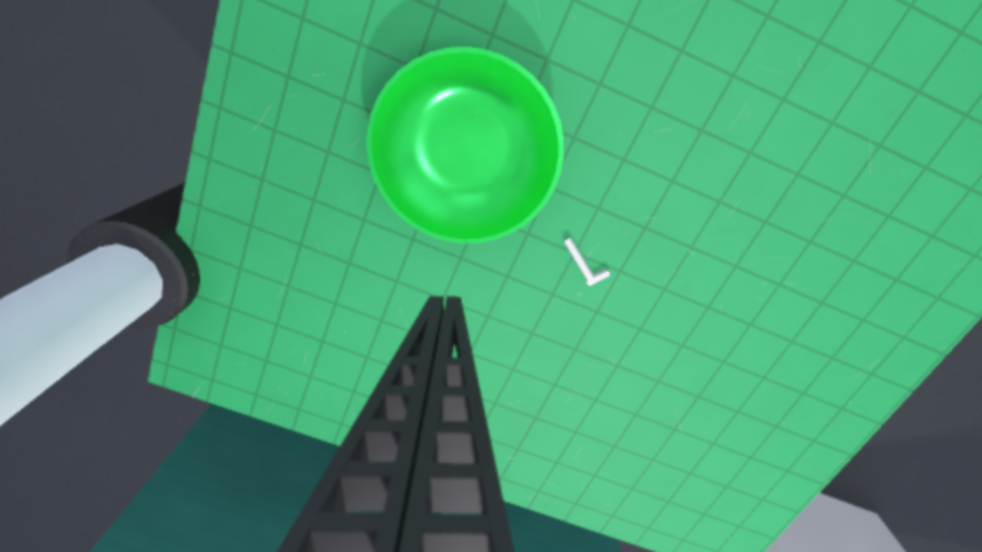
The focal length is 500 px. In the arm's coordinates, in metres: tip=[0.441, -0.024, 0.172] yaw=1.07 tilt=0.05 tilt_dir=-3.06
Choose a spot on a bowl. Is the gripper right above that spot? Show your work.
Bowl: at (464, 145)
Spot straight below the gripper: (484, 148)
Offset right in the image ≈ -0.014 m
Offset up in the image ≈ 0.003 m
Image right, in the arm's axes = (cos(yaw), sin(yaw)) = (cos(1.07), sin(1.07)) = (0.480, 0.877)
Image up, in the arm's axes = (-sin(yaw), cos(yaw)) = (-0.877, 0.480)
Move = offset right × image right + offset up × image up = -0.014 × (0.480, 0.877) + 0.003 × (-0.877, 0.480) = (-0.009, -0.011) m
Goal = tip + move = (0.441, -0.024) + (-0.009, -0.011) = (0.432, -0.035) m
Distance to move = √((-0.009)² + (-0.011)²) = 0.014 m
Lined up (within 0.02 m)? 0.014 < 0.02, so yes
